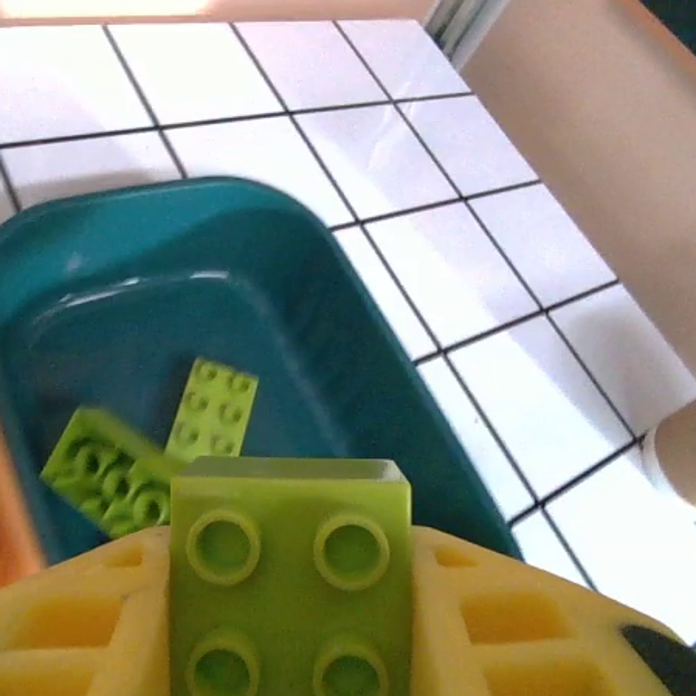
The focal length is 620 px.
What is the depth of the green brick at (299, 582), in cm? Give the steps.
Physical size ≈ 3.0 cm
Edge pixels: (168, 582), (414, 582)
Apparent size = 414 - 168 = 246 px
Distance from the camera = focal length × physical size / apparent size = 620 × 3.0 / 246 = 7.6 cm
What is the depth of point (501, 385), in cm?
37.0
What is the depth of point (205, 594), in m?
0.07
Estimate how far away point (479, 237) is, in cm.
43.2
